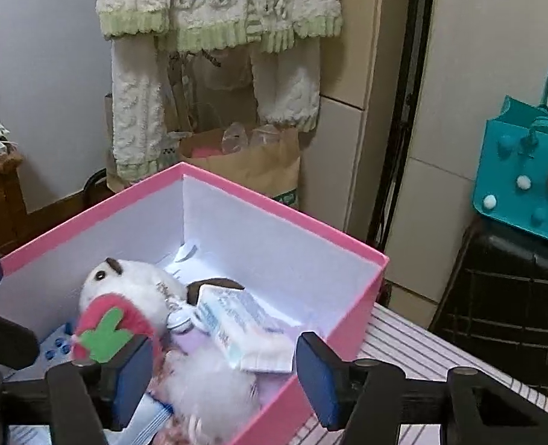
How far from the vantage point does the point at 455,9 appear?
2.639 ft

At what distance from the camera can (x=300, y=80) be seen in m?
1.15

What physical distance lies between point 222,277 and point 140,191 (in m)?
0.12

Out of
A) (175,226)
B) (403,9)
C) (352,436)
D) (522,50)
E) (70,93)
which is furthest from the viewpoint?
(70,93)

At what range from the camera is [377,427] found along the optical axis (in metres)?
0.07

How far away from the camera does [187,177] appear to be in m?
0.39

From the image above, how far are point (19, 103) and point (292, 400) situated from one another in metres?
1.32

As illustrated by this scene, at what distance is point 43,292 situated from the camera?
30.8 centimetres

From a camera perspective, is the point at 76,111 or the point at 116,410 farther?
the point at 76,111

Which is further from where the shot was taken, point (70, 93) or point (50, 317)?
point (70, 93)

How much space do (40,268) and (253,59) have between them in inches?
36.83

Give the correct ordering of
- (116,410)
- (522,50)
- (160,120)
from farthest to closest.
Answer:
(160,120)
(522,50)
(116,410)

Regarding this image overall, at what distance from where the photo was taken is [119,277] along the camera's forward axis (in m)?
0.32

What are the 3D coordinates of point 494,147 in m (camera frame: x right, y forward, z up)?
(0.398, 0.731, 0.136)

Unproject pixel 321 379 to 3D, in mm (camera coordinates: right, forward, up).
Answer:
(12, 107, -39)

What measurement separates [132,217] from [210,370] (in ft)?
0.52

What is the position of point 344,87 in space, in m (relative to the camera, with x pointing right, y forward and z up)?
(0.196, 1.175, 0.365)

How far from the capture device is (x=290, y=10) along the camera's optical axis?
3.146 feet

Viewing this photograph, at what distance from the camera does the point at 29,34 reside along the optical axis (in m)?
1.12

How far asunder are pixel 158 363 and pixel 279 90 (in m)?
0.98

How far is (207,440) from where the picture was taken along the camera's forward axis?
25.3 cm

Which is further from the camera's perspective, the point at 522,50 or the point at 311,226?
the point at 522,50

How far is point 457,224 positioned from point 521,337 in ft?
1.08
